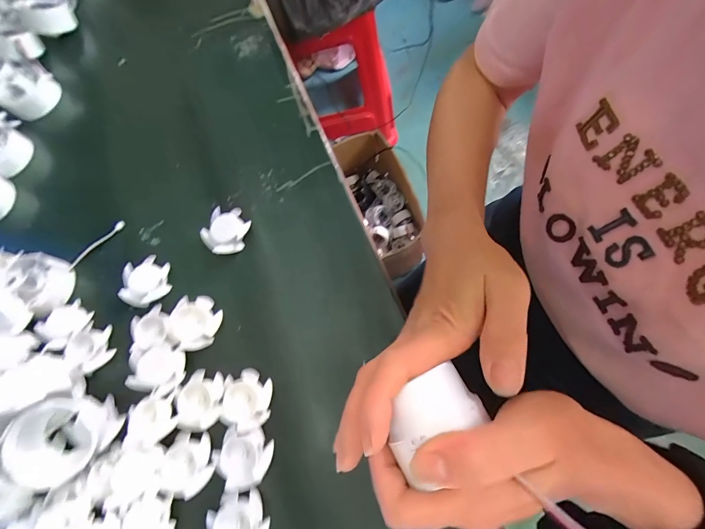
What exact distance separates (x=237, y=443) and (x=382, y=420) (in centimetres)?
14.3

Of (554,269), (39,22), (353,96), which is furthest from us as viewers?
(353,96)

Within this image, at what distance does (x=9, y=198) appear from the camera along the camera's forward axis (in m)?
0.361

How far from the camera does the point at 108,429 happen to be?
267mm

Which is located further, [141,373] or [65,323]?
[65,323]

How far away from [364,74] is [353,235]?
78.8 cm

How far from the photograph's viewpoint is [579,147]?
0.739 ft

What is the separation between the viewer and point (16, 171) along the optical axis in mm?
371

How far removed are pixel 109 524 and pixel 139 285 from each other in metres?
0.175

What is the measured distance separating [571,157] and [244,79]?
373 millimetres

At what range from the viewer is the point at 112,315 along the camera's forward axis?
30.6 cm

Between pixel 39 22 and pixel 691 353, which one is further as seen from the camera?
pixel 39 22

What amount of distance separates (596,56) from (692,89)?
0.193 ft

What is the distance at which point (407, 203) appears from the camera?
91.2 cm

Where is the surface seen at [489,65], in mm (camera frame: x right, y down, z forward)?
(116, -169, 290)

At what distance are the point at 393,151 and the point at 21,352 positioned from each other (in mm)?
781

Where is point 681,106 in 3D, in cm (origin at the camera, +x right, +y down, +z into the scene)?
(16.4, -7.9, 17.0)

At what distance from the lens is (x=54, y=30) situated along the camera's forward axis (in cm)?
41.6

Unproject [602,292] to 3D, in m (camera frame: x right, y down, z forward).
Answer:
(0.173, 0.019, 0.237)

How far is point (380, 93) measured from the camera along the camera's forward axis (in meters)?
1.026

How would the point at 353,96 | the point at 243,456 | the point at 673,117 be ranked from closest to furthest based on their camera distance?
the point at 673,117 < the point at 243,456 < the point at 353,96

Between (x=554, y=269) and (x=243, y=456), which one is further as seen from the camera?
(x=554, y=269)

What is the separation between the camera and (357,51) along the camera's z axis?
890 millimetres
